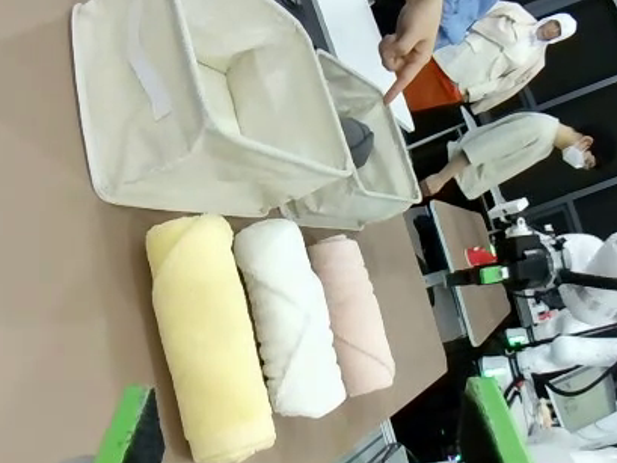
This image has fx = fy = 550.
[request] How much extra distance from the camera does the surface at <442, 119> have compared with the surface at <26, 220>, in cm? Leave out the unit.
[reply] 364.0
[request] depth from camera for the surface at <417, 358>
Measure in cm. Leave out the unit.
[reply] 101.7
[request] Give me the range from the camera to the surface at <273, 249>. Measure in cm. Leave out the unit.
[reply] 56.4
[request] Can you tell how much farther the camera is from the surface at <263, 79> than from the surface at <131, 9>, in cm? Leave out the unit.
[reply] 23.2
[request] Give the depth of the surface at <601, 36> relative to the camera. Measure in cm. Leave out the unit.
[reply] 377.5
